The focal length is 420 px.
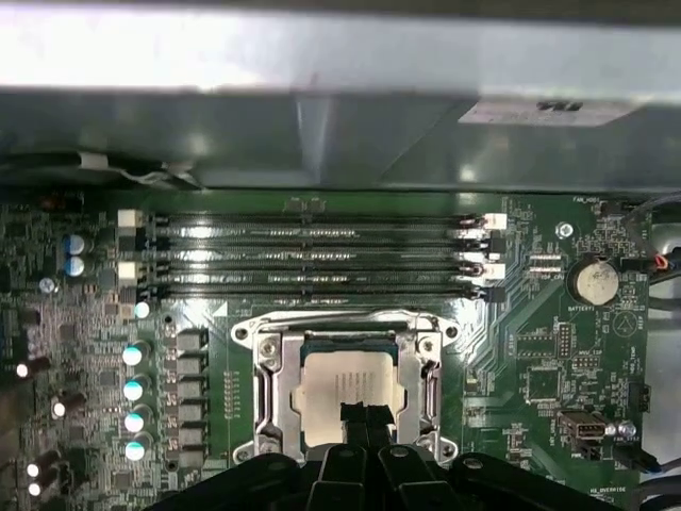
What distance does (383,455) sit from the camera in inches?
4.55

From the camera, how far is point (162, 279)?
180 mm

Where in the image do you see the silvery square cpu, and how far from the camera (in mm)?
(346, 384), 184 mm

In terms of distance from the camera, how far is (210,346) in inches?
7.40

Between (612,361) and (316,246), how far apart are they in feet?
0.500

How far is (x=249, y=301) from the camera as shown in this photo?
0.616 ft

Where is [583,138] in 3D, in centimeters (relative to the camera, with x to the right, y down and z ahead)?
(5.8, -2.9, 9.9)

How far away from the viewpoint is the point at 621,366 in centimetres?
20.1

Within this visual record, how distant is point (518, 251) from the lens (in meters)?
0.195

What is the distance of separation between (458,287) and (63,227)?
0.578 ft

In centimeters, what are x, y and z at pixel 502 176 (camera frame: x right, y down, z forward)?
(6.2, -3.2, 15.9)

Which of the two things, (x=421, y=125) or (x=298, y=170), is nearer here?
(x=421, y=125)

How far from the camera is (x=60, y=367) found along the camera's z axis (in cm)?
18.4

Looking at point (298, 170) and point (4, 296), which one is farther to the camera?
point (4, 296)

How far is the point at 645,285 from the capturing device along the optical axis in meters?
0.200

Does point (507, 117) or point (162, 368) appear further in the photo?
point (162, 368)

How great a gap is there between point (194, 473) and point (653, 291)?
0.244 meters

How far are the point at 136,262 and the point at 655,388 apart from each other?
0.260 meters
